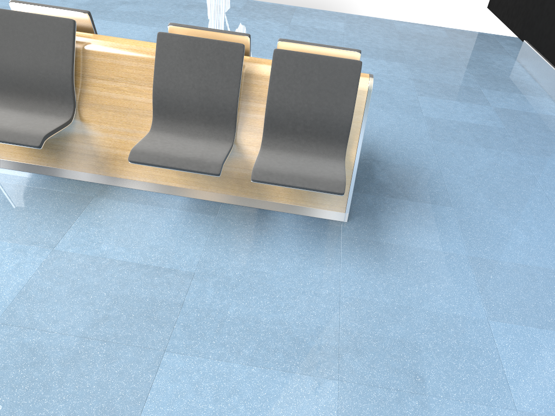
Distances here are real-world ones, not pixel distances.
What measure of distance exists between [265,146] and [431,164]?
59.1 inches

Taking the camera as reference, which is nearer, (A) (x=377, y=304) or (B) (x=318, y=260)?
(A) (x=377, y=304)

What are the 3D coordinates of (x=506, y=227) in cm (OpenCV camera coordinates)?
(146, 12, 306)

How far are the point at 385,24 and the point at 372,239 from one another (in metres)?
5.15

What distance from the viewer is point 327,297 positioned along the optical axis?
238cm

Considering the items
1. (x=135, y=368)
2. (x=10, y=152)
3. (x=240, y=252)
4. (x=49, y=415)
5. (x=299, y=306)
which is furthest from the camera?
(x=10, y=152)

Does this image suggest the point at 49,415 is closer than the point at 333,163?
Yes

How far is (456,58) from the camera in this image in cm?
596

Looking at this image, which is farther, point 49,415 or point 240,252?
point 240,252

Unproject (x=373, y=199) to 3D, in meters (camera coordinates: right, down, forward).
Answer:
(0.63, -0.06, 3.15)

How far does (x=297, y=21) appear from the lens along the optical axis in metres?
6.58

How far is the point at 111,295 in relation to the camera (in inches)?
88.4

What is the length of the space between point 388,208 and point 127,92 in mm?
1756

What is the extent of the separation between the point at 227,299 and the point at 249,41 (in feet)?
4.95

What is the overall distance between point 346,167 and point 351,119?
29 cm

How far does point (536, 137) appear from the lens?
4258mm

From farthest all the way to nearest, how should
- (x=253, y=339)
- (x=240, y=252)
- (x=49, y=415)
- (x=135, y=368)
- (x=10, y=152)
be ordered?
(x=10, y=152) → (x=240, y=252) → (x=253, y=339) → (x=135, y=368) → (x=49, y=415)

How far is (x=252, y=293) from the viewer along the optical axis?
235 centimetres

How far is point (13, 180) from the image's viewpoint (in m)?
2.90

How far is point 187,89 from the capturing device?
271 cm

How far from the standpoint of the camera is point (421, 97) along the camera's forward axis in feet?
15.6

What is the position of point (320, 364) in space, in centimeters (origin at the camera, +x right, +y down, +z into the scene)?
(18, 67, 206)

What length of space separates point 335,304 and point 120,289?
1033mm
